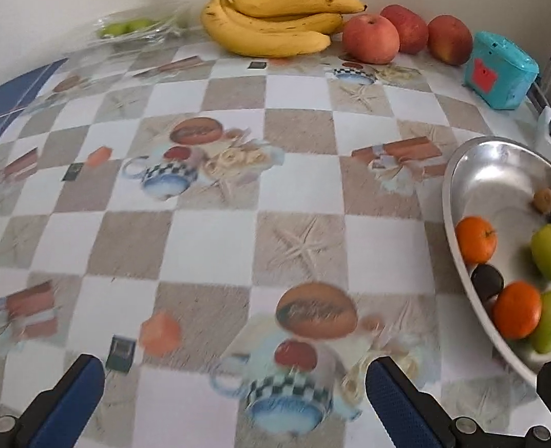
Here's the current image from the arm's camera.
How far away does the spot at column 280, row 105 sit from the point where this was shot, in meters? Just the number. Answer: 0.306
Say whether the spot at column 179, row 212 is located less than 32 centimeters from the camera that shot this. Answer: Yes.
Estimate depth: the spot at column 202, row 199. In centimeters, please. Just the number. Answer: 24.8
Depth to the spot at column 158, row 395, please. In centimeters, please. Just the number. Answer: 16.7
